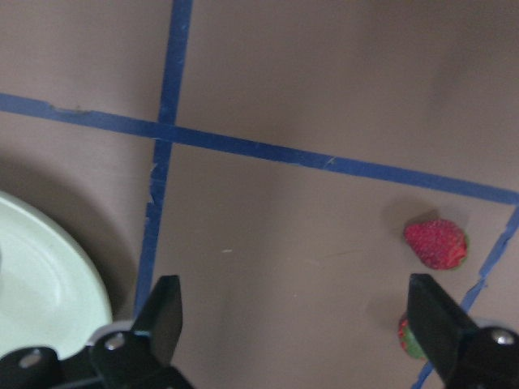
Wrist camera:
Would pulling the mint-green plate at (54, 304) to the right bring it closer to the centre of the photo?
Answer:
Yes.
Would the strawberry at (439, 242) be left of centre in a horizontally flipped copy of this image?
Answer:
Yes.
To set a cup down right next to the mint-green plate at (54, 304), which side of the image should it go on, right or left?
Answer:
Left.
